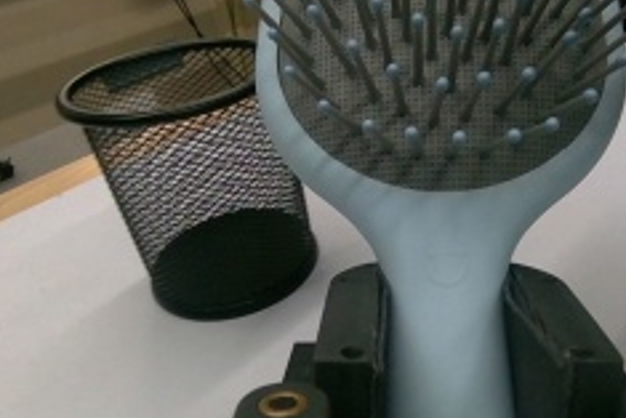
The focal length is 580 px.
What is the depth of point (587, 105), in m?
0.087
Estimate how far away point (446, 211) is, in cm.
9.1
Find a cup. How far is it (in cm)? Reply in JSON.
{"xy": [198, 171], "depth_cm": 21.9}
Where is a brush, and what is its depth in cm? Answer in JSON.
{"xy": [446, 227], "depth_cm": 9.1}
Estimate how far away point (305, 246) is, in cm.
27.1
